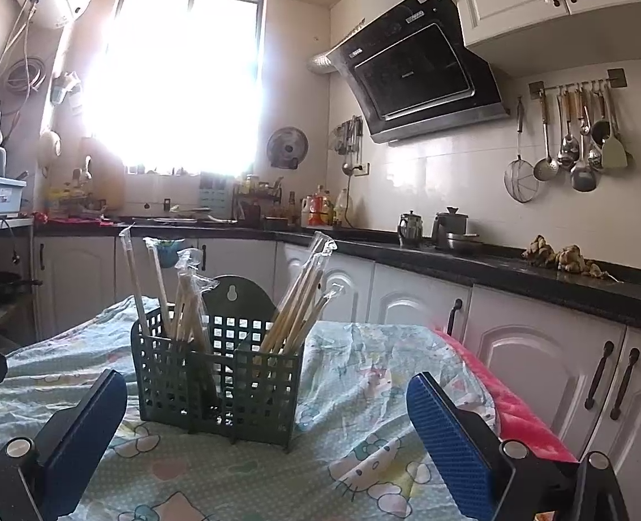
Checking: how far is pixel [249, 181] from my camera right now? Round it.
That's 218 cm.
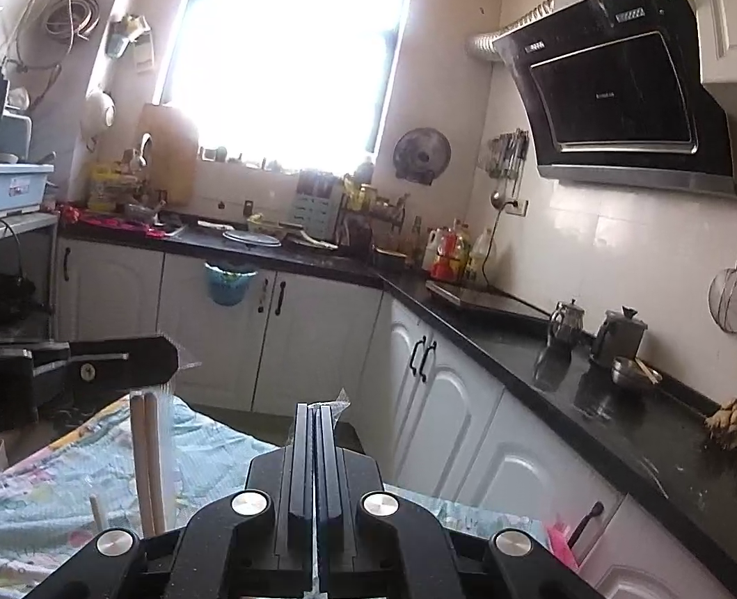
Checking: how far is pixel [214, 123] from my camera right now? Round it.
That's 185 cm.
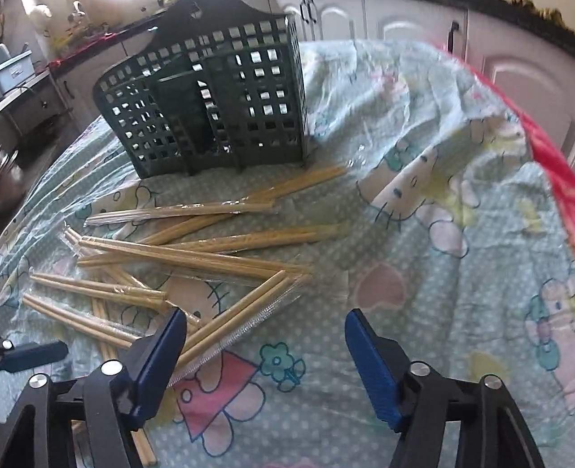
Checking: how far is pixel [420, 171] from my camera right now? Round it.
That's 20 cm.
